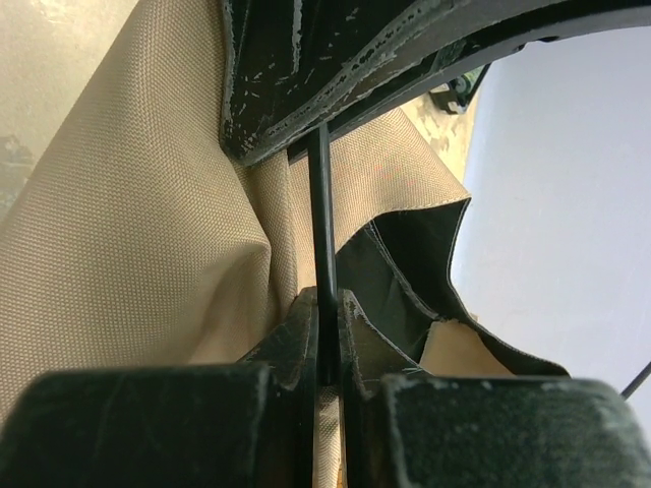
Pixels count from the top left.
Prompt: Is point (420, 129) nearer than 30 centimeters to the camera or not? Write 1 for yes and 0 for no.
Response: 0

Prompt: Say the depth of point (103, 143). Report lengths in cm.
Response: Point (103, 143) sits about 9.6 centimeters away.

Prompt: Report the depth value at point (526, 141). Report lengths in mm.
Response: I'd say 557 millimeters.

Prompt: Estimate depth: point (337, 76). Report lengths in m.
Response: It's about 0.086 meters away.

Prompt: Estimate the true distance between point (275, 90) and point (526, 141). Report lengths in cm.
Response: Approximately 55.1 centimeters.

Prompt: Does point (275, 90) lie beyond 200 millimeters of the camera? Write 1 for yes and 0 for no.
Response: 0

